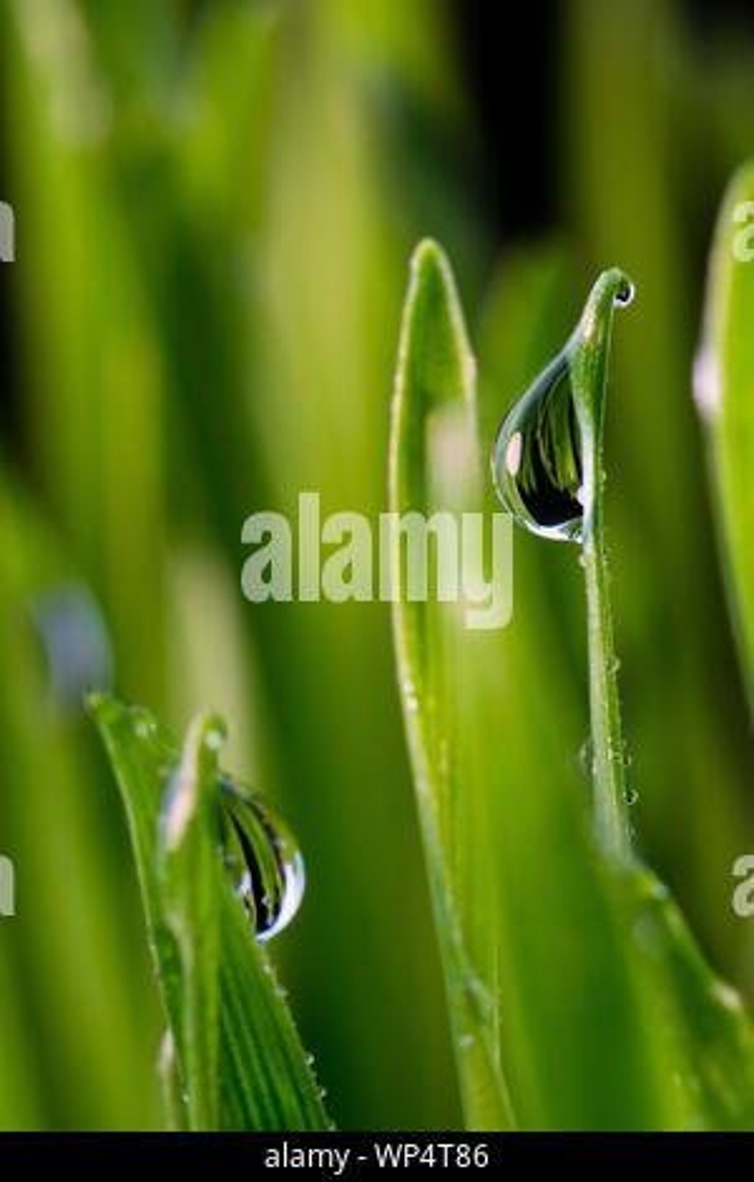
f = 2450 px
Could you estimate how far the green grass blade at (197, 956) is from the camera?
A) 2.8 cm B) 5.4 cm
B
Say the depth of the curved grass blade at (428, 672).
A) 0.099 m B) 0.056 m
B
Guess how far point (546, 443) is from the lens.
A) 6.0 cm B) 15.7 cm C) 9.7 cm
A
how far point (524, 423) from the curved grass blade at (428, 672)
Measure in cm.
0.7 cm
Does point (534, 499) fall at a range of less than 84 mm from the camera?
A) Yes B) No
A
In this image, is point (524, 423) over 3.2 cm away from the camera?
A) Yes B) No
A
